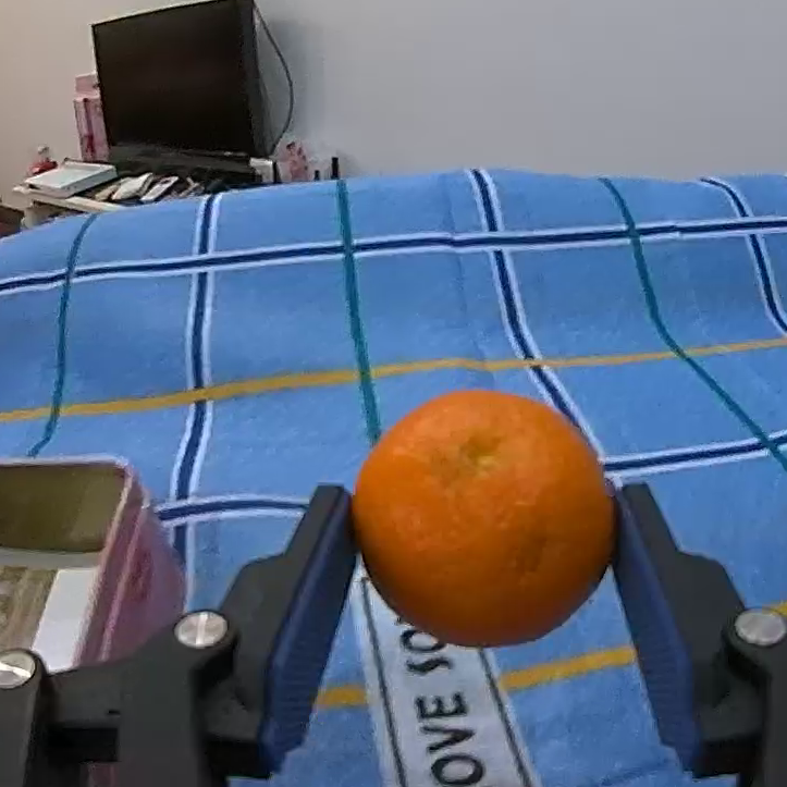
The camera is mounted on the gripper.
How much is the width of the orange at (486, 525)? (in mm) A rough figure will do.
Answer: 43 mm.
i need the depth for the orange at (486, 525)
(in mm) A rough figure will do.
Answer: 100 mm.
